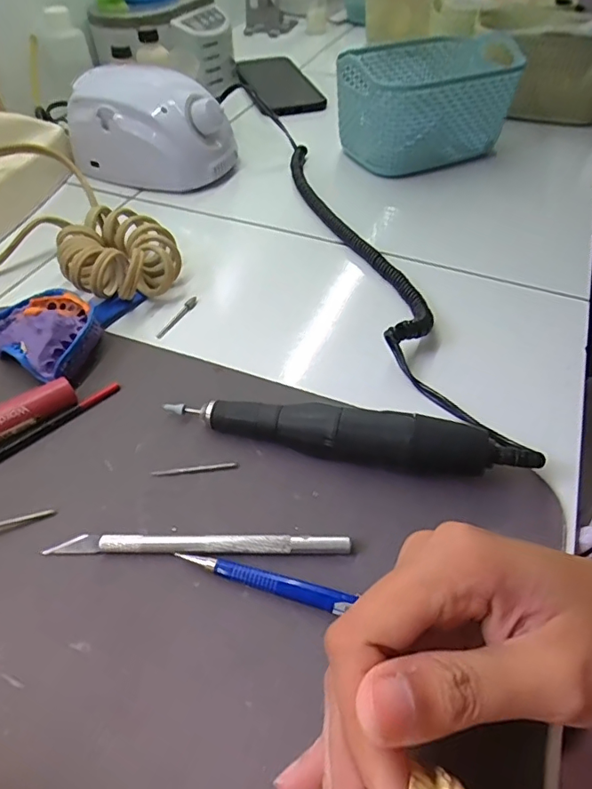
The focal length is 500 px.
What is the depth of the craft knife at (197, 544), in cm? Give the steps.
Edges: (53, 546), (352, 544)
Real size parallel to the image plane ≈ 13.8 cm
Size in pixels = √((352 − 53)² + (546 − 544)²) = 299 px
Depth = focal length × real size ÷ size in pixels = 500 × 13.8 ÷ 299 = 23.1 cm
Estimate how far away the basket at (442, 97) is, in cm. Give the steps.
Edges: (336, 64), (526, 64)
Real size parallel to the image plane ≈ 18.8 cm
Size in pixels = 526 − 336 = 190 px
Depth = focal length × real size ÷ size in pixels = 500 × 18.8 ÷ 190 = 49.5 cm
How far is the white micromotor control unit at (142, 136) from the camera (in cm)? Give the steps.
Edges: (68, 133), (233, 133)
Real size parallel to the image plane ≈ 15.8 cm
Size in pixels = 233 − 68 = 165 px
Depth = focal length × real size ÷ size in pixels = 500 × 15.8 ÷ 165 = 47.9 cm
